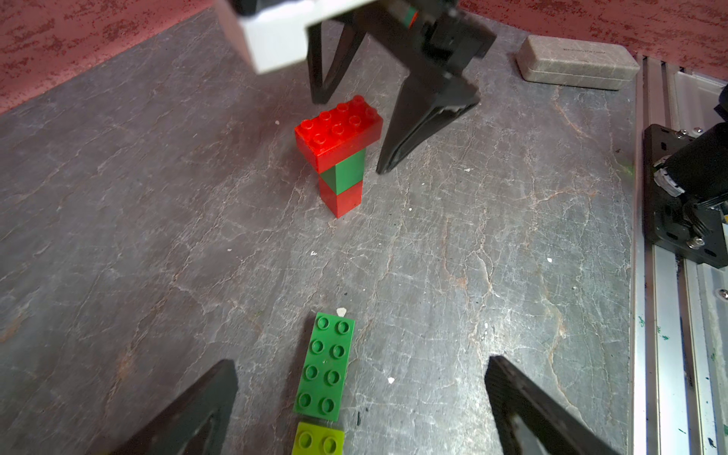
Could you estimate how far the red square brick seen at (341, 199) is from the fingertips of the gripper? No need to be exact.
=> 17 cm
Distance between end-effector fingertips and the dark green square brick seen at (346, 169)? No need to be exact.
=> 16 cm
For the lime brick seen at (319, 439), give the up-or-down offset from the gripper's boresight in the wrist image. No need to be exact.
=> Down 10 cm
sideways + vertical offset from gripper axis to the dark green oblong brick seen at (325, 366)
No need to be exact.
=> Left 3 cm and down 8 cm
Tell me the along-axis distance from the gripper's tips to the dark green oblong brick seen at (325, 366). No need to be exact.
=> 6 cm
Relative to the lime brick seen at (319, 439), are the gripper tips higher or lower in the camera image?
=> Higher
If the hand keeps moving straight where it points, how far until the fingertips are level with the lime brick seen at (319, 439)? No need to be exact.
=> 3 cm
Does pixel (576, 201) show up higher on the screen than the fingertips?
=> Yes
